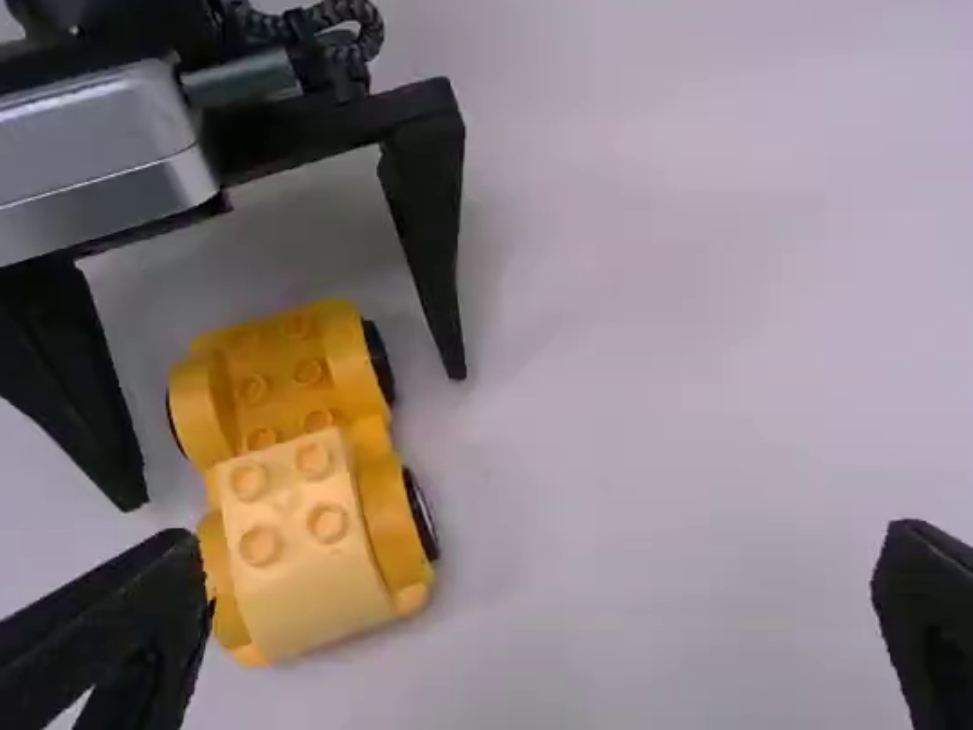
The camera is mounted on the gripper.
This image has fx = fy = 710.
distance, fingertips to the block at (294, 557):
10 centimeters
